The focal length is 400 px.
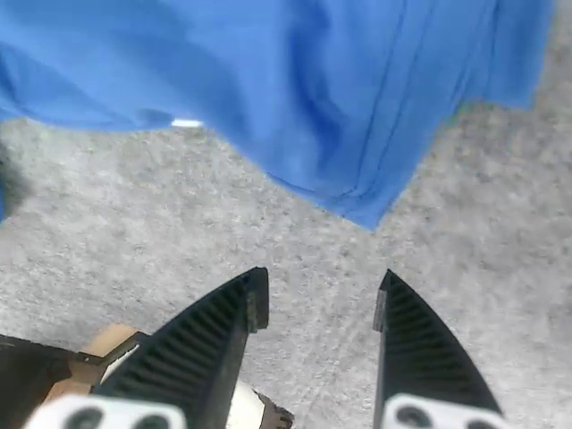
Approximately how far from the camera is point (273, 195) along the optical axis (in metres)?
0.154

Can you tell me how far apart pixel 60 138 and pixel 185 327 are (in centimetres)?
10.2

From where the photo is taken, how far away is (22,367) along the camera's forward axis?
10.76 inches

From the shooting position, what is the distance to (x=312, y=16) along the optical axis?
11.1 centimetres

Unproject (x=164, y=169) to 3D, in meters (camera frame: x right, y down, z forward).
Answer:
(-0.050, -0.017, 0.154)

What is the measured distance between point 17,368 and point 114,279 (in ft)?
0.438

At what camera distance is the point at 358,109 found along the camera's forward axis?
0.126m

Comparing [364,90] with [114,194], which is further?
[114,194]

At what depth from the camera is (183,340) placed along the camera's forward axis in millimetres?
95

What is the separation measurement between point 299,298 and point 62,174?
0.382ft

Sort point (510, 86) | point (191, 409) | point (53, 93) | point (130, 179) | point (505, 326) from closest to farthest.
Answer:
point (191, 409), point (510, 86), point (53, 93), point (130, 179), point (505, 326)

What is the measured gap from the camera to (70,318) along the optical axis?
0.805 feet

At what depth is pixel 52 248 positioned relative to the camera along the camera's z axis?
20.1 cm

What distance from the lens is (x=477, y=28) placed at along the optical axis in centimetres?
10.5

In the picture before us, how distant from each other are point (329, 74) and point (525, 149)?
0.066 meters

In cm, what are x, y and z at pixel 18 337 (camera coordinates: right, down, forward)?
(-18.9, 8.4, 27.5)

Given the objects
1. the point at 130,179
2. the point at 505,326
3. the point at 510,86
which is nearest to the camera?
the point at 510,86

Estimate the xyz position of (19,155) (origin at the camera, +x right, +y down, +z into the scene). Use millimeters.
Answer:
(-112, -24, 164)

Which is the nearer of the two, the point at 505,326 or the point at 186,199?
the point at 186,199

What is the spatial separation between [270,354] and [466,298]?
0.371 ft

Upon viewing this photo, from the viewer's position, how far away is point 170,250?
0.606 ft

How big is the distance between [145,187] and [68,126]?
0.034 meters

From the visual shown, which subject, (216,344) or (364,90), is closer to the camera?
(216,344)
